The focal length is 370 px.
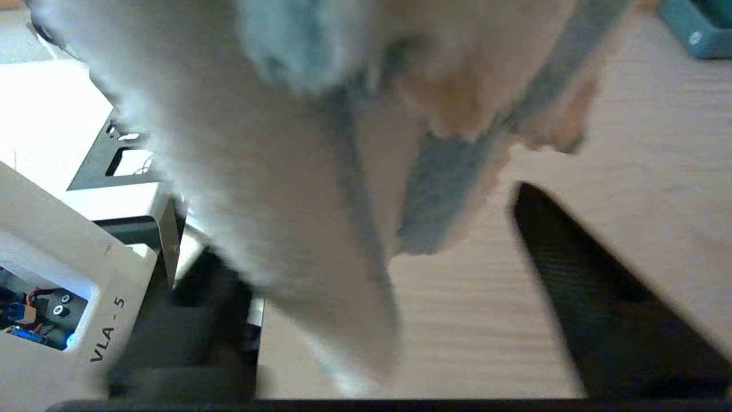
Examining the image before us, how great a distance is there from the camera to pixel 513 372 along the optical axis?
0.725ft

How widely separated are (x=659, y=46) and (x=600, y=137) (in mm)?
179

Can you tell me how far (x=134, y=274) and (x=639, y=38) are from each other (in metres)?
0.609

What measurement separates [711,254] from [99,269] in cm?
49.0

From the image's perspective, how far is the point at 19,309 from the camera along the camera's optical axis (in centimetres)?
35.3

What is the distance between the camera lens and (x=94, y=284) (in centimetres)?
33.0

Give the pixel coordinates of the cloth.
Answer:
[274,189]

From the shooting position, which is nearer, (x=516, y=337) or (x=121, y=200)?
(x=516, y=337)

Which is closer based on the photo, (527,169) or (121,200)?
(527,169)

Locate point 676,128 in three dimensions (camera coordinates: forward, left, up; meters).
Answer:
(0.328, -0.277, 0.070)

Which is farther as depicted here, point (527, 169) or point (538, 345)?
point (527, 169)

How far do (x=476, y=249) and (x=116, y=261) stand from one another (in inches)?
13.18

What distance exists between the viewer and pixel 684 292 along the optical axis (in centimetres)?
23.9

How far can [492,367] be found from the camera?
0.737 ft

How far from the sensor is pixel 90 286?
33.0 centimetres

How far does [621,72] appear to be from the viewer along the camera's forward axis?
0.381 m

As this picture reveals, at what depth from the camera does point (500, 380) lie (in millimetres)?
220

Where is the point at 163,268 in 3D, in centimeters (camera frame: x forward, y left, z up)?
(42.2, 23.5, -7.1)
